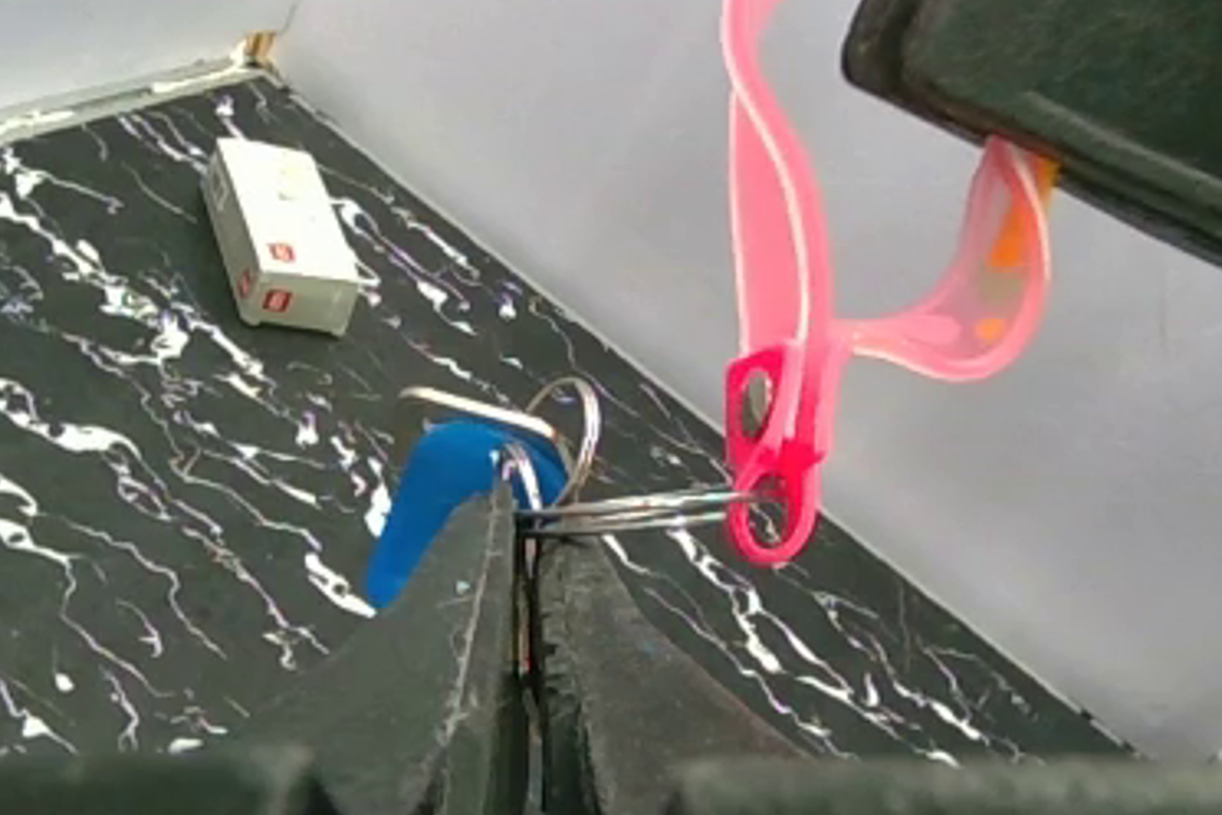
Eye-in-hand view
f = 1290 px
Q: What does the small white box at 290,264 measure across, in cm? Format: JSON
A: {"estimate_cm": 6.3}
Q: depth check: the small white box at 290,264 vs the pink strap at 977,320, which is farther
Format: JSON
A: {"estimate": "small white box"}
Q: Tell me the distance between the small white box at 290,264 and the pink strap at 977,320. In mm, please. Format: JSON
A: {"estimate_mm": 517}
